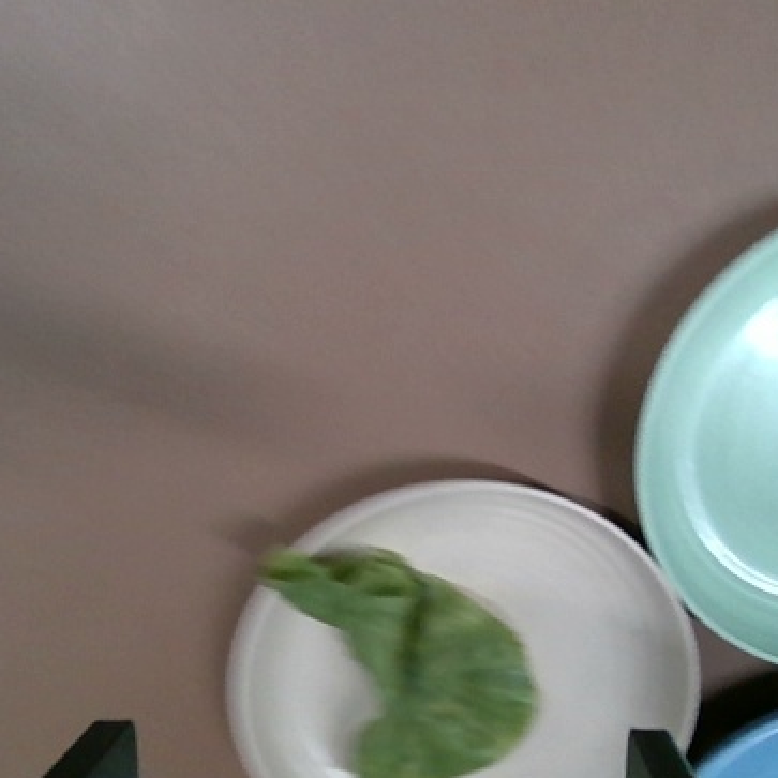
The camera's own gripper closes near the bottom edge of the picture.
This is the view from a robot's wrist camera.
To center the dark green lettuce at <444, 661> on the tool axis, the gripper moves 1.4 centimeters right and 4.2 centimeters down.
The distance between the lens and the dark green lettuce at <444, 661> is 35.4 centimeters.
